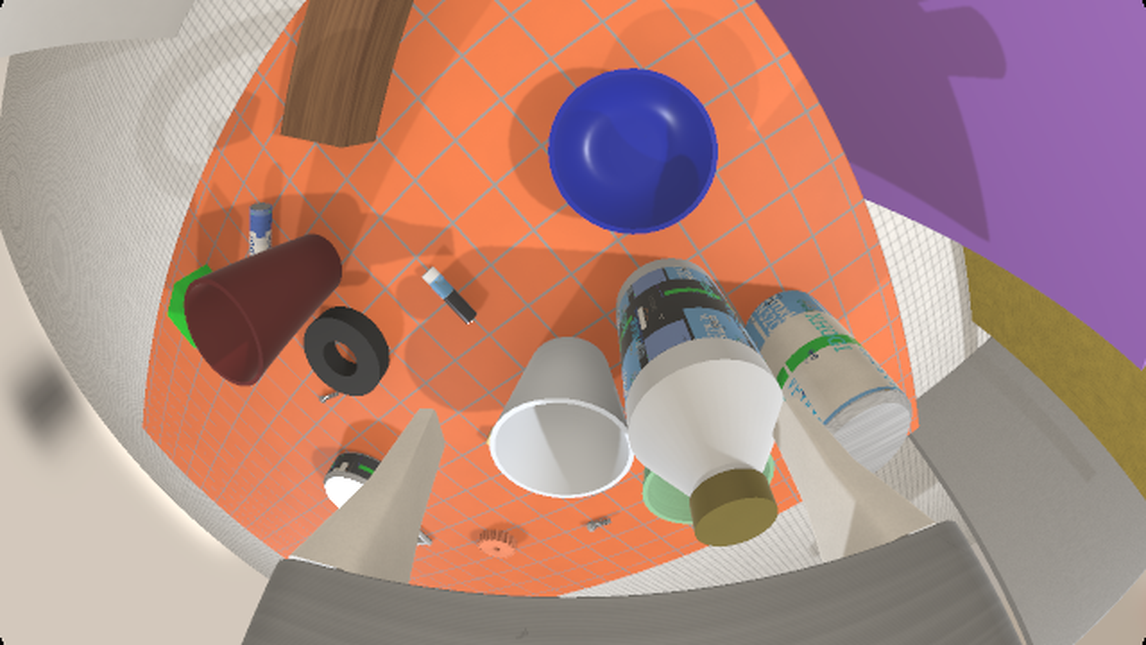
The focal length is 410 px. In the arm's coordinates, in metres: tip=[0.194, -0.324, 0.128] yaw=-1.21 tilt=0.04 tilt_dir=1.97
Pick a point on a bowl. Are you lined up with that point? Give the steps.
Bowl: pixel (632, 151)
Spot straight below the gripper: (603, 256)
Offset right in the image ≈ 0.017 m
Offset up in the image ≈ 0.065 m
Image right, in the arm's axes = (cos(yaw), sin(yaw)) = (cos(-1.21), sin(-1.21)) = (0.353, -0.936)
Image up, in the arm's axes = (-sin(yaw), cos(yaw)) = (0.936, 0.353)
Move = offset right × image right + offset up × image up = 0.017 × (0.353, -0.936) + 0.065 × (0.936, 0.353) = (0.067, 0.007) m
Target = tip + move = (0.194, -0.324) + (0.067, 0.007) = (0.261, -0.317) m
Length of the move = √(0.067² + 0.007²) = 0.067 m
Lined up (within 0.02 m)? 0.067 ≥ 0.02, so no
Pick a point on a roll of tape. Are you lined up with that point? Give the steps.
Roll of tape: pixel (353, 335)
Spot straight below the gripper: (603, 256)
Offset right in the image ≈ -0.177 m
Offset up in the image ≈ -0.047 m
Image right, in the arm's axes = (cos(yaw), sin(yaw)) = (cos(-1.21), sin(-1.21)) = (0.353, -0.936)
Image up, in the arm's axes = (-sin(yaw), cos(yaw)) = (0.936, 0.353)
Move = offset right × image right + offset up × image up = -0.177 × (0.353, -0.936) + (-0.047) × (0.936, 0.353) = (-0.106, 0.149) m
Target = tip + move = (0.194, -0.324) + (-0.106, 0.149) = (0.088, -0.175) m
Length of the move = √((-0.106)² + 0.149²) = 0.183 m
Lined up (within 0.02 m)? 0.183 ≥ 0.02, so no
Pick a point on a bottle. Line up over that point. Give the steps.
Bottle: pixel (699, 398)
Spot straight below the gripper: (603, 256)
Offset right in the image ≈ 0.033 m
Offset up in the image ≈ -0.010 m
Image right, in the arm's axes = (cos(yaw), sin(yaw)) = (cos(-1.21), sin(-1.21)) = (0.353, -0.936)
Image up, in the arm's axes = (-sin(yaw), cos(yaw)) = (0.936, 0.353)
Move = offset right × image right + offset up × image up = 0.033 × (0.353, -0.936) + (-0.010) × (0.936, 0.353) = (0.002, -0.034) m
Target = tip + move = (0.194, -0.324) + (0.002, -0.034) = (0.196, -0.358) m
Length of the move = √(0.002² + (-0.034)²) = 0.034 m
Already lined up (within 0.02 m)? 0.034 ≥ 0.02, so no
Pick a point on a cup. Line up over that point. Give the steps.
Cup: pixel (563, 432)
Spot straight below the gripper: (603, 256)
Offset right in the image ≈ -0.027 m
Offset up in the image ≈ -0.116 m
Image right, in the arm's axes = (cos(yaw), sin(yaw)) = (cos(-1.21), sin(-1.21)) = (0.353, -0.936)
Image up, in the arm's axes = (-sin(yaw), cos(yaw)) = (0.936, 0.353)
Move = offset right × image right + offset up × image up = -0.027 × (0.353, -0.936) + (-0.116) × (0.936, 0.353) = (-0.118, -0.016) m
Target = tip + move = (0.194, -0.324) + (-0.118, -0.016) = (0.076, -0.340) m
Length of the move = √((-0.118)² + (-0.016)²) = 0.119 m
Already lined up (within 0.02 m)? 0.119 ≥ 0.02, so no
